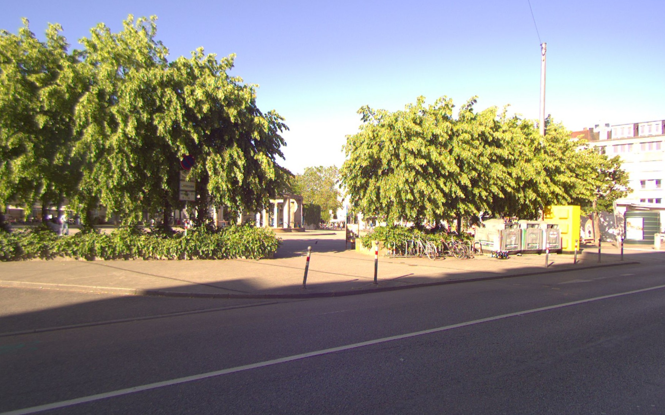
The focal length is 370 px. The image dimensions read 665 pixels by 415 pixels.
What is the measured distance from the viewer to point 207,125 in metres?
12.9

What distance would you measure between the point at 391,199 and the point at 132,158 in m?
10.2

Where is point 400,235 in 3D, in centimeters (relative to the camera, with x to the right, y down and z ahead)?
(288, 115, 1591)

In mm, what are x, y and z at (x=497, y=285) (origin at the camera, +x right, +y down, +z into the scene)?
(4104, 1862, 9356)

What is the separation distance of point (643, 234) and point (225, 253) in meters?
34.4

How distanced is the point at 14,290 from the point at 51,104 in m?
6.01

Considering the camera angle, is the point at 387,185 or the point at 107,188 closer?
the point at 107,188

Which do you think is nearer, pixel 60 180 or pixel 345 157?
pixel 60 180

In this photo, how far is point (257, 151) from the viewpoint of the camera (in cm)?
1375

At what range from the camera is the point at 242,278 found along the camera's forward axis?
30.6 ft

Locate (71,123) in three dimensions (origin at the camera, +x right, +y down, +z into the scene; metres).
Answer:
(-8.42, -2.60, 11.98)

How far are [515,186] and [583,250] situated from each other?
509cm

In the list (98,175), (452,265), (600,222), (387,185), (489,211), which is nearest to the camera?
(98,175)

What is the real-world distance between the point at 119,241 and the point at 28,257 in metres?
2.77

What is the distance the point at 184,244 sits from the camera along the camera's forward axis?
13076 mm

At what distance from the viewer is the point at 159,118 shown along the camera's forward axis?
39.2 feet

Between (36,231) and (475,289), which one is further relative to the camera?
(36,231)

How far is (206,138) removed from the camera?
43.8 ft

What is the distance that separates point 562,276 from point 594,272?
174 centimetres

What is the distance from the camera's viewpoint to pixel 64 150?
39.1 ft

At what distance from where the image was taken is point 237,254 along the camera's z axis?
45.9ft

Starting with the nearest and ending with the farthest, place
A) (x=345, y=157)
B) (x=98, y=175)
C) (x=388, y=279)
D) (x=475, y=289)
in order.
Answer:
(x=475, y=289) < (x=388, y=279) < (x=98, y=175) < (x=345, y=157)

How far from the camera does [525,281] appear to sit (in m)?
10.1
